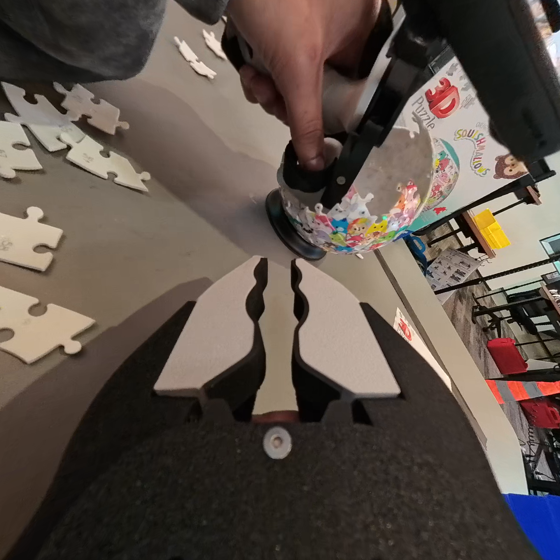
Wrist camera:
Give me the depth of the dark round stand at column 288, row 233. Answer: Roughly 23.0 cm from the viewpoint.
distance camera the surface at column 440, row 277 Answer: The camera is 200.0 cm from the surface at column 440, row 277.
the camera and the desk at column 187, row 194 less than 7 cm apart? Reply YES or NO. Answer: NO
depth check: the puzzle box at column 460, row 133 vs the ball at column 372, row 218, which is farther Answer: The puzzle box is farther.
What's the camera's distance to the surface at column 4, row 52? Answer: The camera is 12.0 cm from the surface at column 4, row 52.
